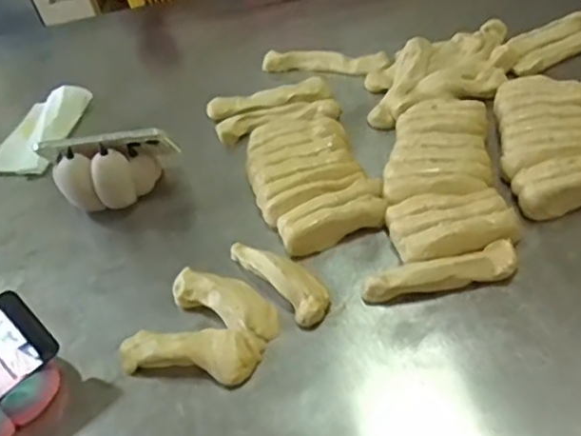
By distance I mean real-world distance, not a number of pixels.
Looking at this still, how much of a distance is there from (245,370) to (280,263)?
0.389ft

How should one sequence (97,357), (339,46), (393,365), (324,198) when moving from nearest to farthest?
(393,365) < (97,357) < (324,198) < (339,46)

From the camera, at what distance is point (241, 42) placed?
1.20 m

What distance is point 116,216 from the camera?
2.649 feet

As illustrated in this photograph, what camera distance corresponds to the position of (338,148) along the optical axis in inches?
29.89

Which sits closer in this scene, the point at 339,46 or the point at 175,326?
the point at 175,326

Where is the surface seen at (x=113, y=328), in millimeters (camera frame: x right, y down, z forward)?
(-180, 113, 660)

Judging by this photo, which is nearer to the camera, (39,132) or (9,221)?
(9,221)

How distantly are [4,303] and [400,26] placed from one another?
80.0cm

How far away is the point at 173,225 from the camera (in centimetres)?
78.8

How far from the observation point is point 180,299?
2.178 feet

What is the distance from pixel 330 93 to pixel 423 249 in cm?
33.6

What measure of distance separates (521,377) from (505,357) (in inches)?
0.97

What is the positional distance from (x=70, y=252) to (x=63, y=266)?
0.02m

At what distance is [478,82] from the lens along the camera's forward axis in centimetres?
81.4

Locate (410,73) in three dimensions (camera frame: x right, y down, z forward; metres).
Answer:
(0.164, -0.197, 0.862)

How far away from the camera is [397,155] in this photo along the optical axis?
0.74 meters

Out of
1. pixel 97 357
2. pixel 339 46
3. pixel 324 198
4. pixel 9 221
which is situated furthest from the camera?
pixel 339 46

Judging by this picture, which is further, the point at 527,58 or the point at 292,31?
the point at 292,31

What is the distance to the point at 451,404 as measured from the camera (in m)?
0.54

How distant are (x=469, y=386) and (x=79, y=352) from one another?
37.8 centimetres

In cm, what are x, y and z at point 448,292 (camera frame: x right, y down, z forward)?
(15.5, 7.3, 61.9)

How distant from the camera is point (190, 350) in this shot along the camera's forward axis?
23.19 inches
